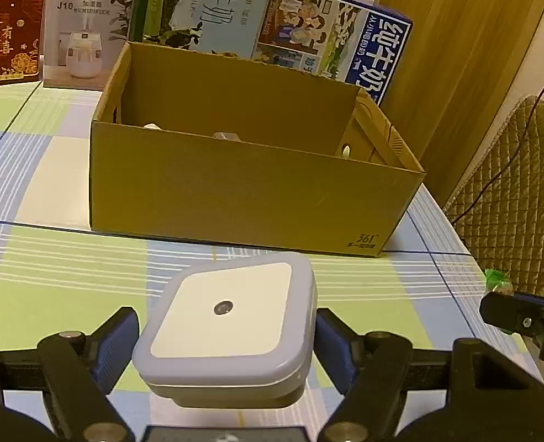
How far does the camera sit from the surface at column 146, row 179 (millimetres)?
367
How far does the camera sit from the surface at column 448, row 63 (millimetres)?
881
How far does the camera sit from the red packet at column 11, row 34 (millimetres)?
502
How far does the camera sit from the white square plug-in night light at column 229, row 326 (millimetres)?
134
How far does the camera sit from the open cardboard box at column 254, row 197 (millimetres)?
403
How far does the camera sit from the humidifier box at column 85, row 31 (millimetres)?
537
